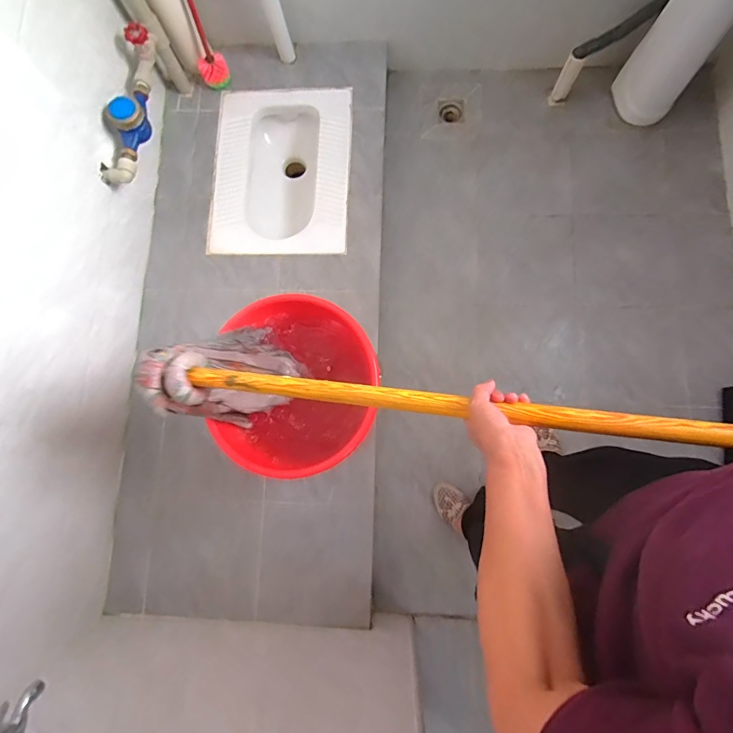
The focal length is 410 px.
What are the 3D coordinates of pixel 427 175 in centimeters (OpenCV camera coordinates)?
(20.9, -65.5, 141.3)

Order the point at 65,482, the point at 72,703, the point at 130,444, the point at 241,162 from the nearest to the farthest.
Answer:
1. the point at 72,703
2. the point at 65,482
3. the point at 130,444
4. the point at 241,162

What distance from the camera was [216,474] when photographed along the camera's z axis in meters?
1.16

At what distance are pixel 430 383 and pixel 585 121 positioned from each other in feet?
3.62

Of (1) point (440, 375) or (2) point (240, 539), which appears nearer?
(2) point (240, 539)

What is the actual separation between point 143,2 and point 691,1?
1470mm

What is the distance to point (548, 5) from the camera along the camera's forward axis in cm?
129.7

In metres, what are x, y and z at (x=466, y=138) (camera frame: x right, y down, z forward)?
(0.356, -0.806, 1.457)

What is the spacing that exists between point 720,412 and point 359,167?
4.309ft

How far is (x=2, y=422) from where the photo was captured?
0.83m

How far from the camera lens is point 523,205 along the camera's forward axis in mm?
1400

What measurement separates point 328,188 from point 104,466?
42.14 inches

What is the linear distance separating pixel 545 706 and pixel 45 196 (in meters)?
1.19

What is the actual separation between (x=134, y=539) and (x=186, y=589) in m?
0.22

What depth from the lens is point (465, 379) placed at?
4.282 feet

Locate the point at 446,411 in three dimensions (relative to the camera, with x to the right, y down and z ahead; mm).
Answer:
(101, 57, 517)

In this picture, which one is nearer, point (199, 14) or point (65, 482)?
point (65, 482)

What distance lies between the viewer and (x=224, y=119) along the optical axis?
4.426ft

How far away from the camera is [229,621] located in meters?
1.07

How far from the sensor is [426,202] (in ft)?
4.50

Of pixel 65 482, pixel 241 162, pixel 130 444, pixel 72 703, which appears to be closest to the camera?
pixel 72 703

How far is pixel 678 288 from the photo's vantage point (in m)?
1.34

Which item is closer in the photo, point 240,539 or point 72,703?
point 72,703
